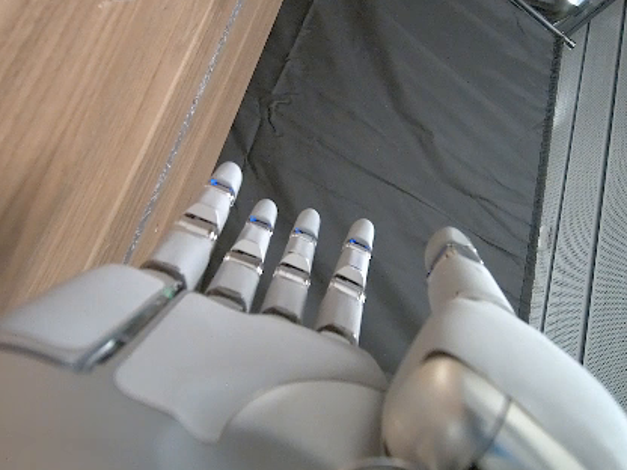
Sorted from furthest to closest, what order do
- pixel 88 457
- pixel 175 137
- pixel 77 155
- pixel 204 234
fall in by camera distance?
pixel 175 137 → pixel 77 155 → pixel 204 234 → pixel 88 457

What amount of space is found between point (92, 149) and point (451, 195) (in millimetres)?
780

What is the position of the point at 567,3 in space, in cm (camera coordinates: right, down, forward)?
(153.0, -128.9, 206.9)

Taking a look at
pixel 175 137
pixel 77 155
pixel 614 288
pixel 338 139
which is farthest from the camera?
pixel 614 288

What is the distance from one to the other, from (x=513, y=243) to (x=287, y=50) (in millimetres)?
709

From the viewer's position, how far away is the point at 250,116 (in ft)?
2.296

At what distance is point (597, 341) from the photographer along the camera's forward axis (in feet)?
4.334

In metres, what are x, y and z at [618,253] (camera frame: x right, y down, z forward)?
(1.232, 0.071, 1.378)

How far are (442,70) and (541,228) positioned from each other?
1.513 ft

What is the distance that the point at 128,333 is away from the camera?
6.4 cm

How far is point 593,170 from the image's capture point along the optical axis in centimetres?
157.8

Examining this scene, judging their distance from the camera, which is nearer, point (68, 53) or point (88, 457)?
point (88, 457)

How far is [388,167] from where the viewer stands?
0.780m

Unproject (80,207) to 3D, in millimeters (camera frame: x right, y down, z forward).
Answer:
(-161, -18, 228)

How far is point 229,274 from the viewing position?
12.4 centimetres

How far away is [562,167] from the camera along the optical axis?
169.7 cm

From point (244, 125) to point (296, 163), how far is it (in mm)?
127

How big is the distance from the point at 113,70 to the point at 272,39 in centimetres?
62.4

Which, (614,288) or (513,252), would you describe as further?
(614,288)

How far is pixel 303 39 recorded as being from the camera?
77.2 cm

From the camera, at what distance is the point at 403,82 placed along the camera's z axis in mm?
827

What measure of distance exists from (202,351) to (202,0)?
35.2 cm

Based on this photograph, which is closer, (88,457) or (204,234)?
(88,457)
